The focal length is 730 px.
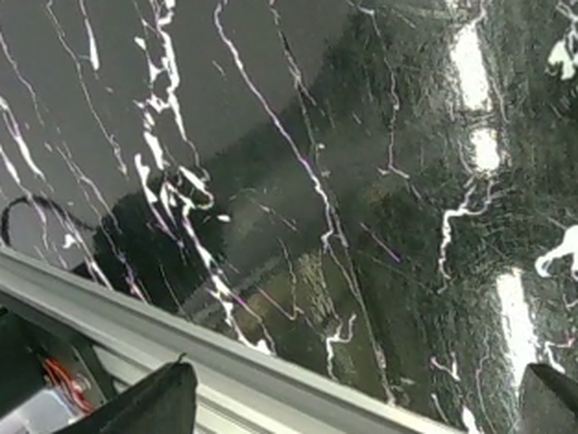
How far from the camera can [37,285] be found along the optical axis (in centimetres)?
48.7

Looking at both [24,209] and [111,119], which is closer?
[111,119]

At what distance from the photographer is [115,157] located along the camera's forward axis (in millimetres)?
291

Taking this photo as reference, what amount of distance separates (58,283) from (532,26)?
370 mm

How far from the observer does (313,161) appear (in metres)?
0.201

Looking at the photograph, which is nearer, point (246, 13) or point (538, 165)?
point (538, 165)

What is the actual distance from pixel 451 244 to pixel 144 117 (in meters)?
0.126

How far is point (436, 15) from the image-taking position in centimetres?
14.7

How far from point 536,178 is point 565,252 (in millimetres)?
18

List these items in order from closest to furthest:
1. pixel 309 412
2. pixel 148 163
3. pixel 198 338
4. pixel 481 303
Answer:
1. pixel 481 303
2. pixel 148 163
3. pixel 309 412
4. pixel 198 338

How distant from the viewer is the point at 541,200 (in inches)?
5.88

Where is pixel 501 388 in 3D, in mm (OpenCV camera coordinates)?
(58, 47, 191)

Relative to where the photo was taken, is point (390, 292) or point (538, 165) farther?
point (390, 292)

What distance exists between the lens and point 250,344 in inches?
11.54

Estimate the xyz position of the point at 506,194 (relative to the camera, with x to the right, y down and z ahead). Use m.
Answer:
(0.048, -0.005, 0.156)

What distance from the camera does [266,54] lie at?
191 mm

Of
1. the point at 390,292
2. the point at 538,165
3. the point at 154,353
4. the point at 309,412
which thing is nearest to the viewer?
the point at 538,165

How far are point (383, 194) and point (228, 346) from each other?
0.146m

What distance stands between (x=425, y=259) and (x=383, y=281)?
2.2 centimetres

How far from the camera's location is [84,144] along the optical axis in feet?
0.999

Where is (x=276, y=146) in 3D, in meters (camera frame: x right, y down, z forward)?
(-0.003, -0.020, 0.209)

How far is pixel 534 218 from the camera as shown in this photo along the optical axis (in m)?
0.153

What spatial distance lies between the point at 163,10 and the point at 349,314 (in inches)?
4.15
